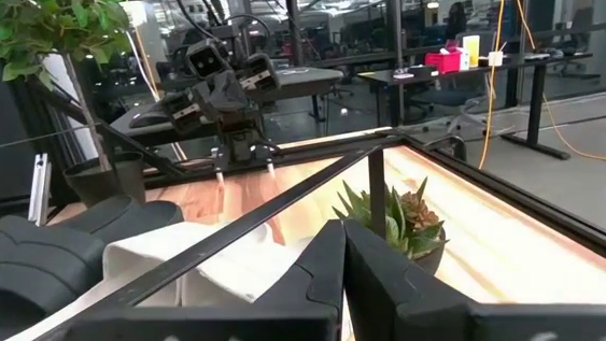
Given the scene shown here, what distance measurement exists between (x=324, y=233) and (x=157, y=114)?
1146mm

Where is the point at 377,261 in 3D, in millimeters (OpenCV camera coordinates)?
(16, 20, 74)

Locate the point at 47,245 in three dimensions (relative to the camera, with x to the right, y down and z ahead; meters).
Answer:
(-0.238, 0.071, 0.328)

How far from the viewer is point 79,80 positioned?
57.8 cm

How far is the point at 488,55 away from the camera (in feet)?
9.103

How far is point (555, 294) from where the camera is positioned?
1.057ft

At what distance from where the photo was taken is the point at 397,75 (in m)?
2.560

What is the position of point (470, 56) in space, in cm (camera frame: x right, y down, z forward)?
(128.8, -87.4, 263.0)

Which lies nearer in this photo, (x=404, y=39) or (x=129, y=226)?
(x=129, y=226)

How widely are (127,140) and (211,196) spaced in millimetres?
218

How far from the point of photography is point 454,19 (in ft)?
13.123

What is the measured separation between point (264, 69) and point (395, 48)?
3.887m

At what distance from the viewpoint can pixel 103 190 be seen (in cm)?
56.4

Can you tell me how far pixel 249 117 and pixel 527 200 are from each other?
20.51 inches

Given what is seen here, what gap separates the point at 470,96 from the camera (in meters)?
3.882

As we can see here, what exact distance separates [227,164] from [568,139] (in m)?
3.722

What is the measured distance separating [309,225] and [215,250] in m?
0.392

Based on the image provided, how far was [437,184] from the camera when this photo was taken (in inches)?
23.15

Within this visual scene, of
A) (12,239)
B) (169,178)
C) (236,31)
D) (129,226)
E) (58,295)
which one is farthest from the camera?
(169,178)

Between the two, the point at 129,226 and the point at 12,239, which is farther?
the point at 129,226

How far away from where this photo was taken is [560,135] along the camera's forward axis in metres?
3.431

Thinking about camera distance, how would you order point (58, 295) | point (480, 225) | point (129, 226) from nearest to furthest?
1. point (58, 295)
2. point (129, 226)
3. point (480, 225)

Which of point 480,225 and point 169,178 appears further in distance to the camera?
point 169,178
